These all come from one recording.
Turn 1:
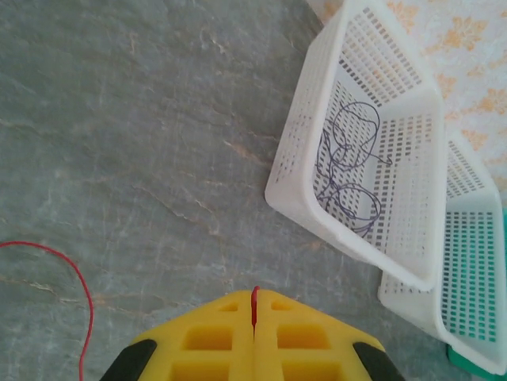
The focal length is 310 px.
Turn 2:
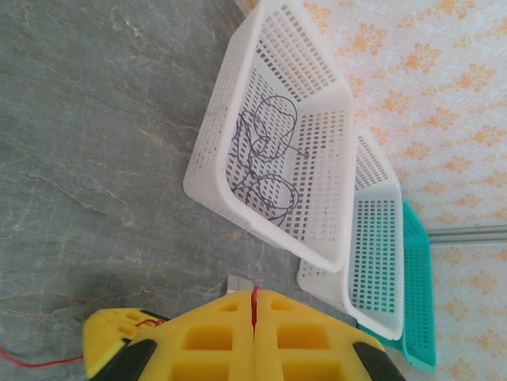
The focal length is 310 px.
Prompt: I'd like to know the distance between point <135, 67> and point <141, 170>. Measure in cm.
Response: That's roughly 11.7 cm.

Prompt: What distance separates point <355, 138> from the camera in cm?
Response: That's 53.0 cm.

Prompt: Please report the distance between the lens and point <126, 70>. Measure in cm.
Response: Point <126, 70> sits about 33.6 cm away.

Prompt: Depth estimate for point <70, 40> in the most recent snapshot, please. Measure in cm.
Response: 29.4 cm or so.

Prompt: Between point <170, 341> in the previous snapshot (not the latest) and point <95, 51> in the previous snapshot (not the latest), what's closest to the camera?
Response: Point <170, 341> in the previous snapshot (not the latest), it seems.

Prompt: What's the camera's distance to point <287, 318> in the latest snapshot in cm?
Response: Depth: 7.3 cm.

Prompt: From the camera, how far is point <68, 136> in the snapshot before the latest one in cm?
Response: That's 25.5 cm.

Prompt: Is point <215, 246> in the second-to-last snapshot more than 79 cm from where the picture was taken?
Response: No

